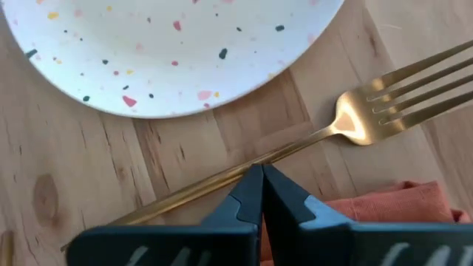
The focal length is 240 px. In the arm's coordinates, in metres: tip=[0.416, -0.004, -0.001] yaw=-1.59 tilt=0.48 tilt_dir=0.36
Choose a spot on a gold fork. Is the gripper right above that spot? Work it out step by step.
Gold fork: pixel (355, 121)
Where the gripper would land: (265, 172)
Error right in the image ≈ 0.043 m
Error up in the image ≈ 0.025 m
Image right, in the arm's axes = (cos(yaw), sin(yaw)) = (cos(-1.59), sin(-1.59)) = (-0.019, -1.000)
Image up, in the arm's axes = (-sin(yaw), cos(yaw)) = (1.000, -0.019)
Move = error right * image right + error up * image up = 0.043 * (-0.019, -1.000) + 0.025 * (1.000, -0.019) = (0.024, -0.043) m
Goal = tip + move = (0.416, -0.004) + (0.024, -0.043) = (0.440, -0.047) m
Distance to move = sqrt(0.024^2 + (-0.043)^2) = 0.049 m
Lined up (within 0.02 m)? 0.049 >= 0.02, so no
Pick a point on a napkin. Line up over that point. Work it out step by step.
Napkin: pixel (400, 203)
Where the gripper would land: (265, 172)
Error right in the image ≈ 0.056 m
Error up in the image ≈ -0.011 m
Image right, in the arm's axes = (cos(yaw), sin(yaw)) = (cos(-1.59), sin(-1.59)) = (-0.019, -1.000)
Image up, in the arm's axes = (-sin(yaw), cos(yaw)) = (1.000, -0.019)
Move = error right * image right + error up * image up = 0.056 * (-0.019, -1.000) + (-0.011) * (1.000, -0.019) = (-0.012, -0.056) m
Goal = tip + move = (0.416, -0.004) + (-0.012, -0.056) = (0.404, -0.060) m
Distance to move = sqrt((-0.012)^2 + (-0.056)^2) = 0.057 m
Lined up to begin with (within 0.02 m)? 0.057 >= 0.02, so no
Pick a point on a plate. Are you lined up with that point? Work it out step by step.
Plate: pixel (170, 51)
Where the gripper would land: (265, 172)
Error right in the image ≈ -0.050 m
Error up in the image ≈ 0.065 m
Image right, in the arm's axes = (cos(yaw), sin(yaw)) = (cos(-1.59), sin(-1.59)) = (-0.019, -1.000)
Image up, in the arm's axes = (-sin(yaw), cos(yaw)) = (1.000, -0.019)
Move = error right * image right + error up * image up = -0.050 * (-0.019, -1.000) + 0.065 * (1.000, -0.019) = (0.066, 0.049) m
Goal = tip + move = (0.416, -0.004) + (0.066, 0.049) = (0.482, 0.045) m
Distance to move = sqrt(0.066^2 + 0.049^2) = 0.082 m
Lined up (within 0.02 m)? 0.082 >= 0.02, so no
